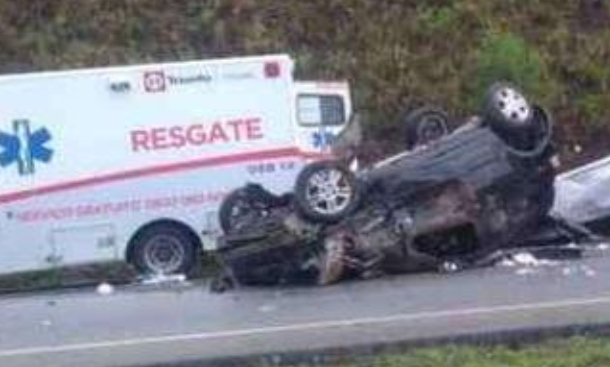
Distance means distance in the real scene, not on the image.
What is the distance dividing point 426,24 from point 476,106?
6.41ft

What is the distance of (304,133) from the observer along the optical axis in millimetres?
20748

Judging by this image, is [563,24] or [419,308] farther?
[563,24]

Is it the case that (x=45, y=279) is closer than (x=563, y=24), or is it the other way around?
(x=45, y=279)

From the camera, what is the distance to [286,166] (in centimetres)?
2044

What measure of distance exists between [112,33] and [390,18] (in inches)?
162

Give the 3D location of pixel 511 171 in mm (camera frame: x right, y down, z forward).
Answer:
(1969, -109, 17426)

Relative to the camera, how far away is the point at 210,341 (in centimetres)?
1227

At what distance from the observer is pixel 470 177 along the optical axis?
56.6ft

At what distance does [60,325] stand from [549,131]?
18.8ft

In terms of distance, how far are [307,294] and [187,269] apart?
464 centimetres

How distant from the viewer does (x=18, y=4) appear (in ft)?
89.0

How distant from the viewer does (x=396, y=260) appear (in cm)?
1696

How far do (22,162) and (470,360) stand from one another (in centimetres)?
1044

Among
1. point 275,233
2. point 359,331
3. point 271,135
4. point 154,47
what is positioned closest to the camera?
point 359,331

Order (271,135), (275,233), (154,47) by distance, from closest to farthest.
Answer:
(275,233), (271,135), (154,47)

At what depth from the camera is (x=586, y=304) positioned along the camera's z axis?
13.2m

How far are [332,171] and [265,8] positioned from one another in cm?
1094

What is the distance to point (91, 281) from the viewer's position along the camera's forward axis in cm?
2094

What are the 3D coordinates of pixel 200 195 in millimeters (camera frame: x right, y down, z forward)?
(-1140, 125, 20265)

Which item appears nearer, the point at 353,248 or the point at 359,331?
the point at 359,331

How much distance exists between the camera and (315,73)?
2661 centimetres

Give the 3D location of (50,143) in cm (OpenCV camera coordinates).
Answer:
(-274, -44, 2016)
